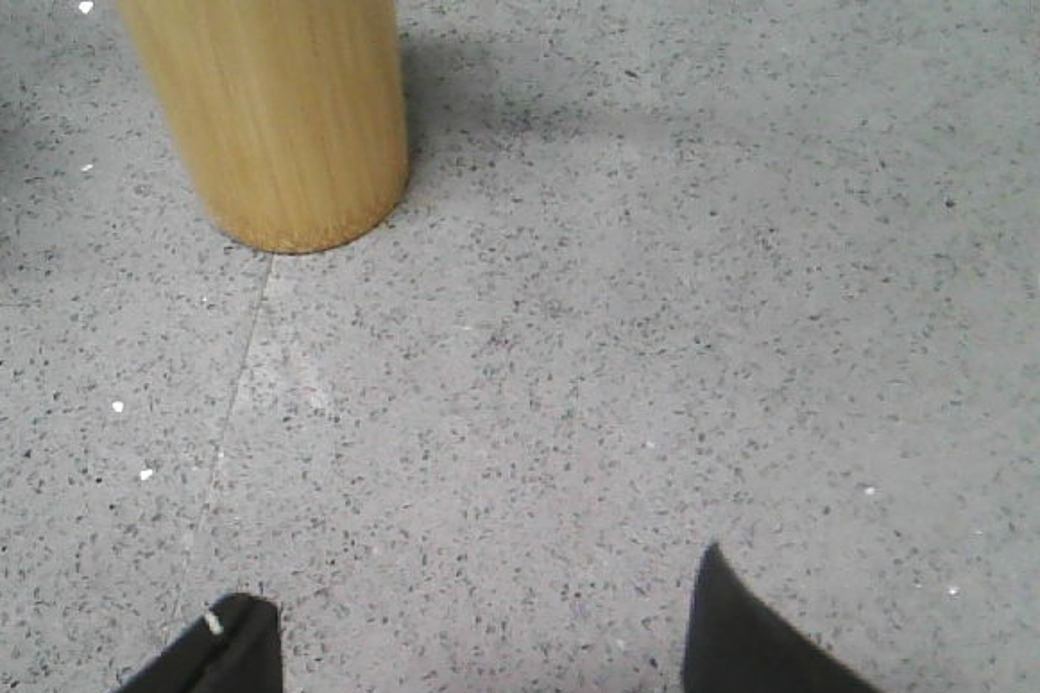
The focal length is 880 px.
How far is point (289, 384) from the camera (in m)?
0.289
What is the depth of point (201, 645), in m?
0.097
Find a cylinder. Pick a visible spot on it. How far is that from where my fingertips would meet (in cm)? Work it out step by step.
Where the fingertips would meet: at (484, 651), depth ≈ 11.7 cm
Cylinder: at (262, 108), depth ≈ 25.9 cm
Forward = object depth − fingertip depth = 25.9 − 11.7 = 14.2 cm
Right of the fingertips ≈ -6.1 cm
Down from the fingertips ≈ -12.0 cm
Straight-line distance = √(forward² + right² + down²) = √(14.2² + (-6.1)² + (-12.0)²) = 19.6 cm
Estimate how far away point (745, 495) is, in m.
0.266
